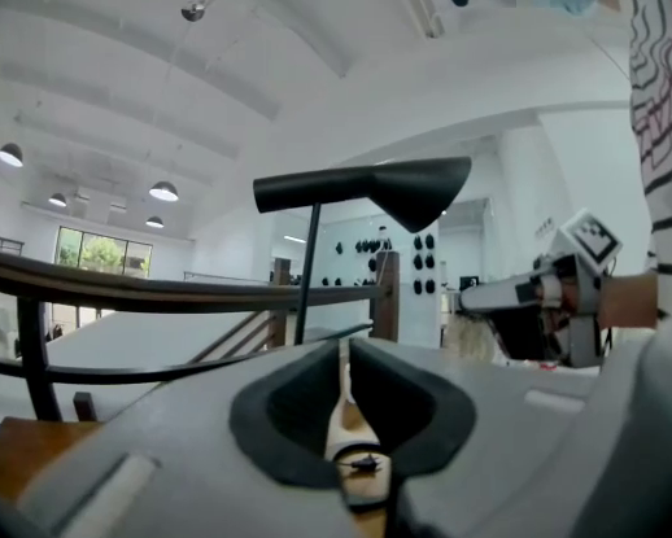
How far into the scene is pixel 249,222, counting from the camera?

3.39 meters

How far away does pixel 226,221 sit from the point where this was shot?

4.06 meters

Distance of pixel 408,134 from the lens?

1.34 meters

